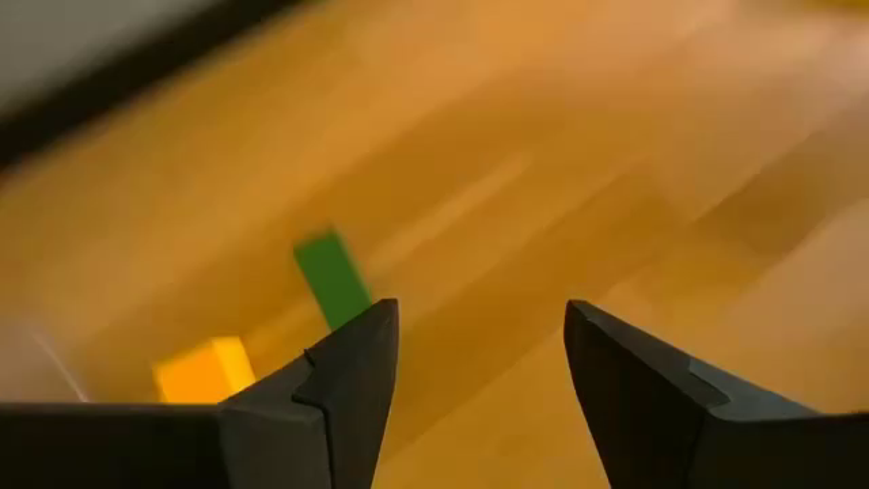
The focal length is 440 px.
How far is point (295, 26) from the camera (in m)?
0.266
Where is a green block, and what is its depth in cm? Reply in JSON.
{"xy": [333, 277], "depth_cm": 24.0}
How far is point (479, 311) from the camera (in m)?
0.245
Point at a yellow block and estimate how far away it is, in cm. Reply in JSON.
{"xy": [207, 374], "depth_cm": 20.4}
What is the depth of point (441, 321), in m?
0.242
